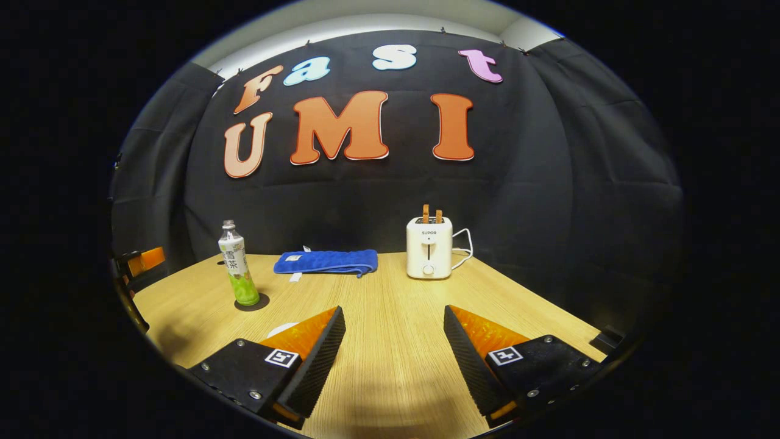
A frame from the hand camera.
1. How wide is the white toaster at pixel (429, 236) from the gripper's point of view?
I'd put it at 13.9 centimeters.
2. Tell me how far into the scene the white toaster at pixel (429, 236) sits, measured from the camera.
56.6 centimeters from the camera.
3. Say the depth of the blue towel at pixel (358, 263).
70.2 centimeters, roughly.
